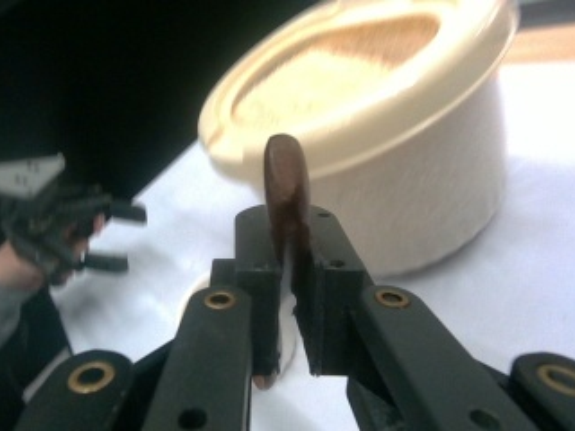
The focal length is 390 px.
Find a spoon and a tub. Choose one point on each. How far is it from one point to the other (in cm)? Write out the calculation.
Spoon: pixel (284, 191), depth: about 8.3 cm
Tub: pixel (383, 126), depth: about 18.2 cm
Difference across the image: about 6.6 cm
Depth difference = 18.2 - 8.3 = 9.9 cm
Total distance = sqrt(difference across the image^2 + depth difference^2) = sqrt(6.6^2 + 9.9^2) = 11.9 cm
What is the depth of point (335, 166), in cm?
19.4
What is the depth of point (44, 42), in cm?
107.8
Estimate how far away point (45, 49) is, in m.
1.085
